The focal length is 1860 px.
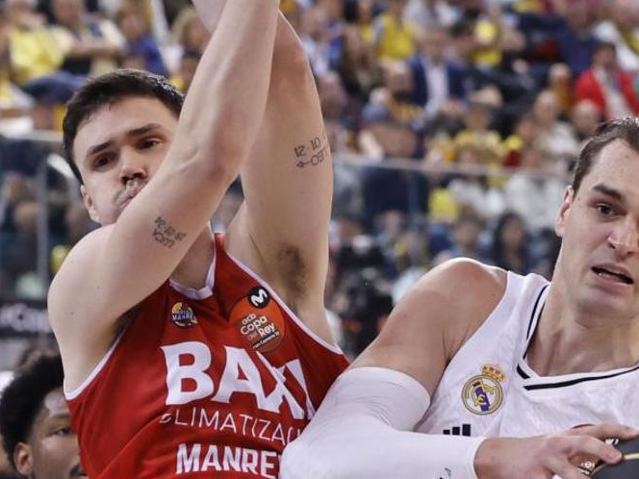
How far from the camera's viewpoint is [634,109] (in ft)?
57.5

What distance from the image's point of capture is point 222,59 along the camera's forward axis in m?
3.98

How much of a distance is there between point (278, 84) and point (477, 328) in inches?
30.7

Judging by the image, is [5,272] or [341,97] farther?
[341,97]

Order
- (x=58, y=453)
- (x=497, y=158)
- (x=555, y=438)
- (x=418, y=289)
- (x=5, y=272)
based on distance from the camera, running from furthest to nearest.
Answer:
1. (x=497, y=158)
2. (x=5, y=272)
3. (x=58, y=453)
4. (x=418, y=289)
5. (x=555, y=438)

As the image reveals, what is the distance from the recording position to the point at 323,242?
4.44 meters

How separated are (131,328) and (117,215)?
0.86 ft

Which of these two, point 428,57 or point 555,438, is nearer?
point 555,438

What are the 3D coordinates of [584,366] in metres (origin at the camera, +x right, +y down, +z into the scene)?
(0.63, 0.31, 4.46)

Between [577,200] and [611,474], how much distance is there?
97 centimetres

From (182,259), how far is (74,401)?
16.9 inches

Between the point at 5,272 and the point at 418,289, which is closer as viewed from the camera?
the point at 418,289

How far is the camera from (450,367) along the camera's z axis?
4.47 m

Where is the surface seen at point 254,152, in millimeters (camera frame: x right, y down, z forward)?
(-152, -204, 4343)

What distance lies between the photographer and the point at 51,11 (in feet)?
48.3

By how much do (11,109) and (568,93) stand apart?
6.11 meters

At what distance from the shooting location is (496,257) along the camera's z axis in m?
12.5

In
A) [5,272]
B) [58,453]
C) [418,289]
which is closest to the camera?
[418,289]

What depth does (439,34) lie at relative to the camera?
16871mm

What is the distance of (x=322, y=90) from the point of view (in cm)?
1504

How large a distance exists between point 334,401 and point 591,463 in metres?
0.66

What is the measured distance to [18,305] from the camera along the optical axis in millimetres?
11826

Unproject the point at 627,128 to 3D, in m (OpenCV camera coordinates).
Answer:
(0.74, -0.27, 4.49)
